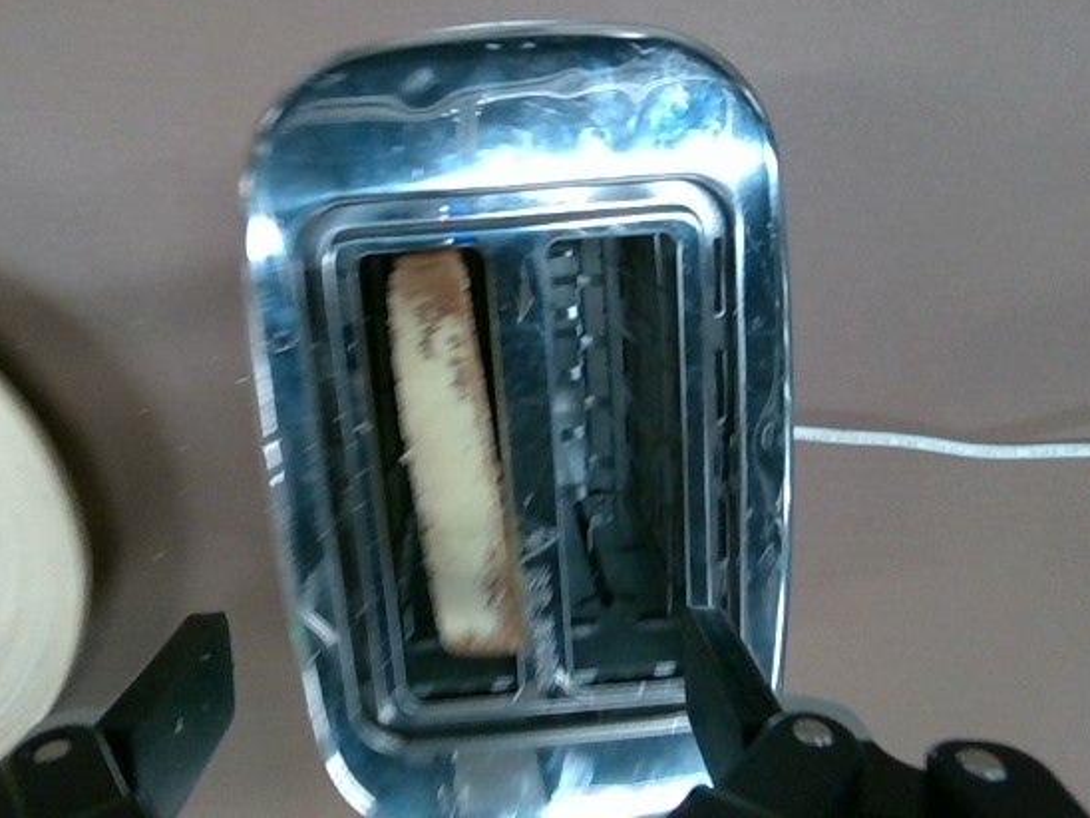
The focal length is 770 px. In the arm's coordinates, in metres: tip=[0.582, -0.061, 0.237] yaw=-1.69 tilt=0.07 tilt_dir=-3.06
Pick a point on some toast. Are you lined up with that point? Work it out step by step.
Toast: pixel (450, 452)
Spot straight below the gripper: (464, 551)
Gap right in the image ~ -0.003 m
Gap up in the image ~ 0.027 m
Image right, in the arm's axes = (cos(yaw), sin(yaw)) = (cos(-1.69), sin(-1.69)) = (-0.119, -0.993)
Image up, in the arm's axes = (-sin(yaw), cos(yaw)) = (0.993, -0.119)
Move = gap right * image right + gap up * image up = -0.003 * (-0.119, -0.993) + 0.027 * (0.993, -0.119) = (0.027, 0.000) m
Goal = tip + move = (0.582, -0.061) + (0.027, 0.000) = (0.609, -0.061) m
Length of the move = sqrt(0.027**2 + 0.000**2) = 0.027 m
Lined up (within 0.02 m)? 0.027 >= 0.02, so no
